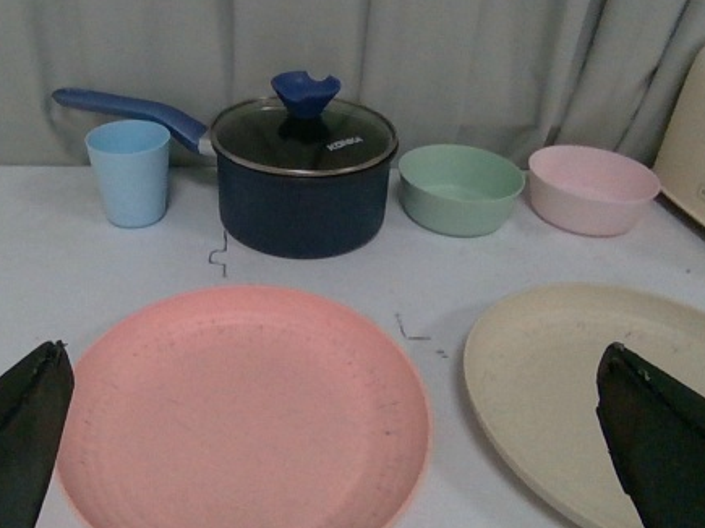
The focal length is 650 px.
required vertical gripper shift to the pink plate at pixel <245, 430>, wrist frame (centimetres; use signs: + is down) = 25
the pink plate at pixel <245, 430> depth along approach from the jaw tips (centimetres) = 21
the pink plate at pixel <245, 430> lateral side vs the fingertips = left
